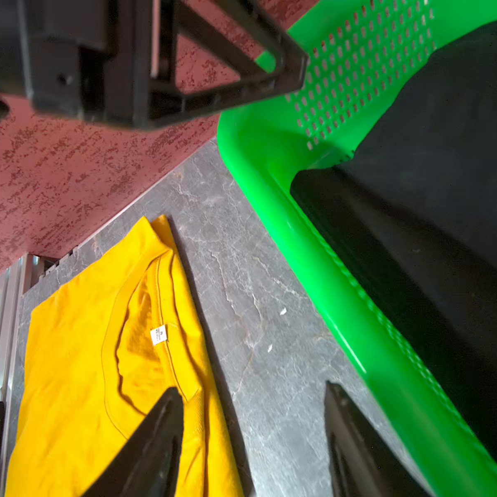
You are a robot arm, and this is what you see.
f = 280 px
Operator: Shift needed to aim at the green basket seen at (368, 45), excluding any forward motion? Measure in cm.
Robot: Centering the claw on the green basket means moving it 9.2 cm right and 12.1 cm up.
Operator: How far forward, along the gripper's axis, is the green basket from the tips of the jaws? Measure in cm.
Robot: Along the gripper's pointing direction, the green basket lies ahead of the fingertips by 20.1 cm.
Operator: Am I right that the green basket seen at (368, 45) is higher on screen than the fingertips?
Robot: Yes.
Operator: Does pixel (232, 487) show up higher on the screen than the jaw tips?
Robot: No.
